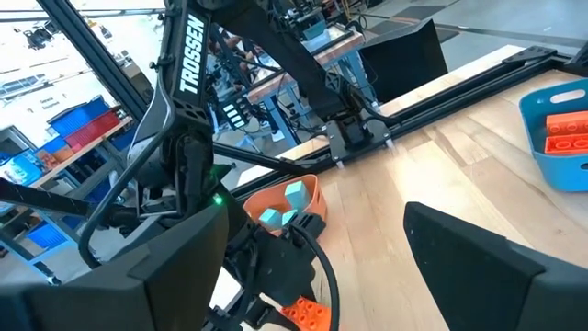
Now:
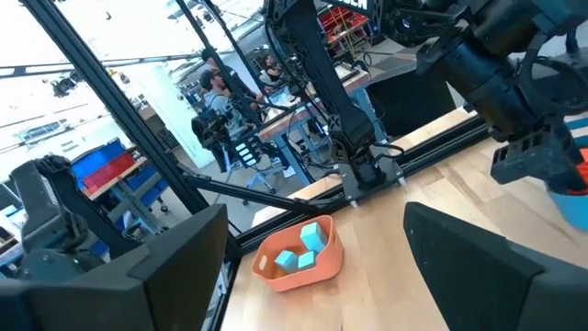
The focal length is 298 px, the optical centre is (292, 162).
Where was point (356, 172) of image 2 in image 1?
[344, 133]
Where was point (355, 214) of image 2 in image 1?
[340, 175]
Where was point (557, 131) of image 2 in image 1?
moved
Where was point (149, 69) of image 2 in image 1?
[132, 22]
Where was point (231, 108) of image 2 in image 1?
[219, 68]
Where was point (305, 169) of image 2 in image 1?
[294, 133]
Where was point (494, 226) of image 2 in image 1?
[476, 188]
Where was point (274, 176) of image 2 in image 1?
[262, 139]
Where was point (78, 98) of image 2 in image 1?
[56, 52]
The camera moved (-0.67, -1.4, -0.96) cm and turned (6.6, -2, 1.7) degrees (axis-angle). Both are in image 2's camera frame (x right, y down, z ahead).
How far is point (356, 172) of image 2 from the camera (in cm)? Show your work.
In image 1: (344, 133)
Lens distortion: small
With the camera's turn undone = (344, 133) rotated by (-6.6, 2, -1.7) degrees = (354, 166)
Parallax in y = 166 - 172 = -6 px, too small to triangulate
Estimated depth ≈ 61.8 cm
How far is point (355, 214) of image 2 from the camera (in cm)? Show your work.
In image 1: (340, 175)
Lens distortion: small
With the camera's turn undone = (340, 175) rotated by (-6.6, 2, -1.7) degrees = (352, 208)
Parallax in y = 208 - 214 = -6 px, too small to triangulate
Estimated depth ≈ 58.9 cm
